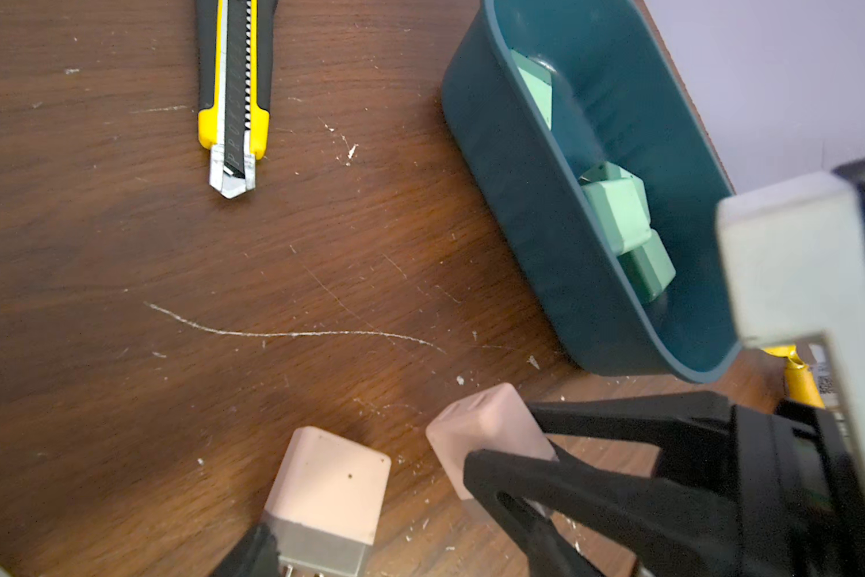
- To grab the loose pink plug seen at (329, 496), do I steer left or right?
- left
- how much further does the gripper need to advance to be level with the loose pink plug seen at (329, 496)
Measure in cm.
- 3.7 centimeters
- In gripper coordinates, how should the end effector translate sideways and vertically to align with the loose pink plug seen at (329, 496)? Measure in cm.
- left: 2.5 centimeters, down: 3.4 centimeters
